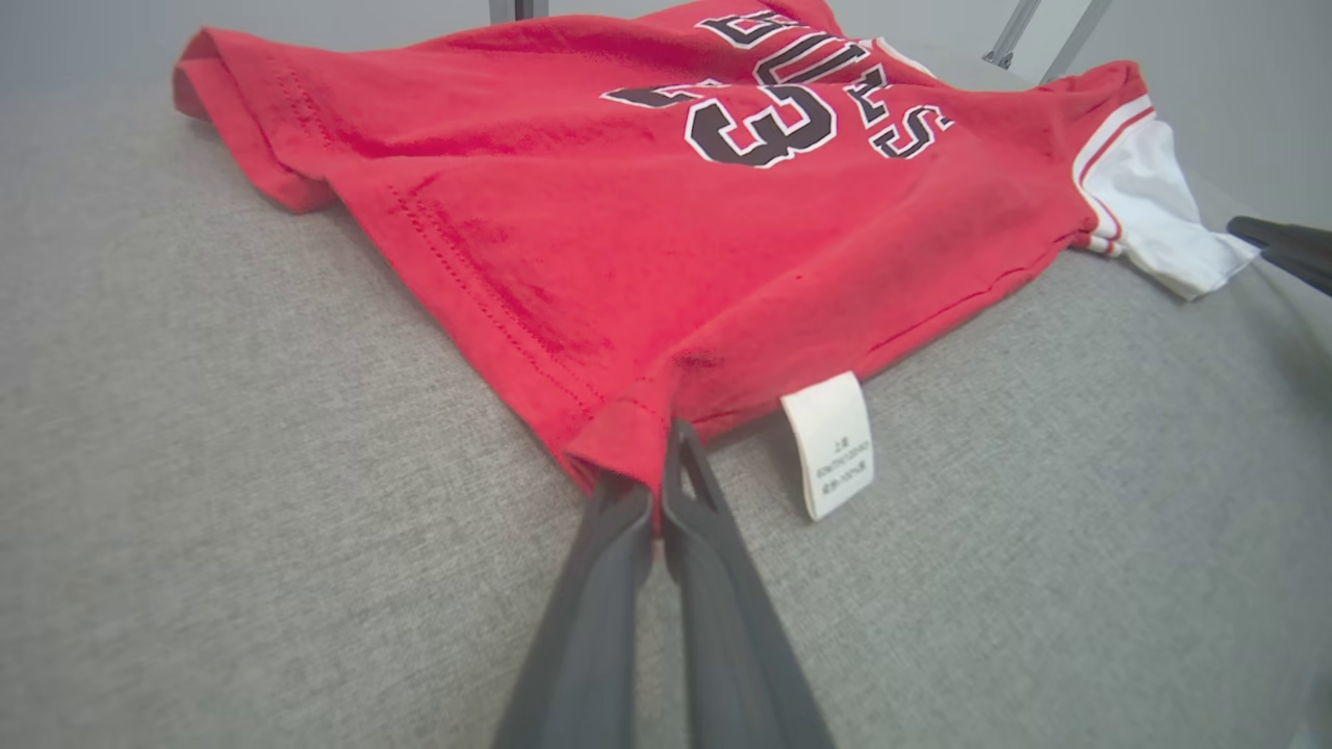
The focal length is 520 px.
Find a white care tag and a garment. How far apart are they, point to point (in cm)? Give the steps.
White care tag: pixel (825, 407), depth ≈ 12.0 cm
Garment: pixel (687, 199), depth ≈ 17.1 cm
Difference in the image plane ≈ 7.1 cm
Depth difference = 17.1 - 12.0 = 5.1 cm
Total distance = sqrt(difference in the image plane^2 + depth difference^2) = sqrt(7.1^2 + 5.1^2) = 8.7 cm
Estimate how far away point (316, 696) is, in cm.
8.7
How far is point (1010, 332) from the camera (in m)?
0.185
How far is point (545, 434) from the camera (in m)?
0.120
